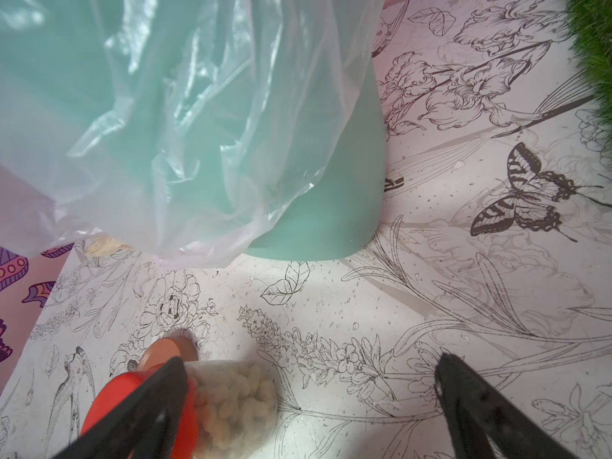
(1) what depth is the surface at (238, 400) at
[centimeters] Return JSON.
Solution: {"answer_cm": 20.1}
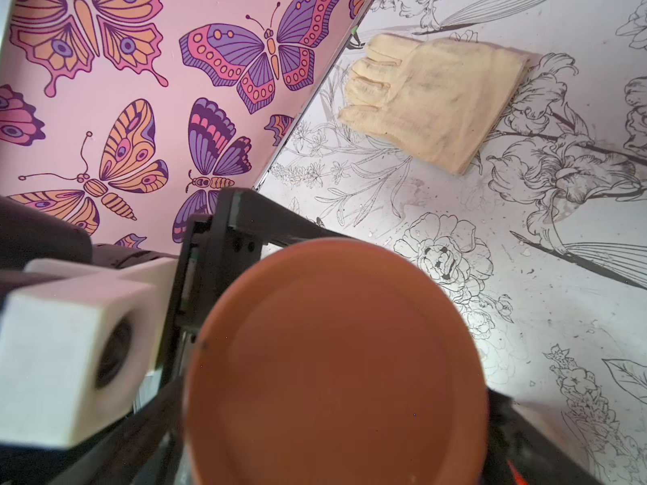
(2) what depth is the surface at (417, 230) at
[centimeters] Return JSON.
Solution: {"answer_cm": 33.9}
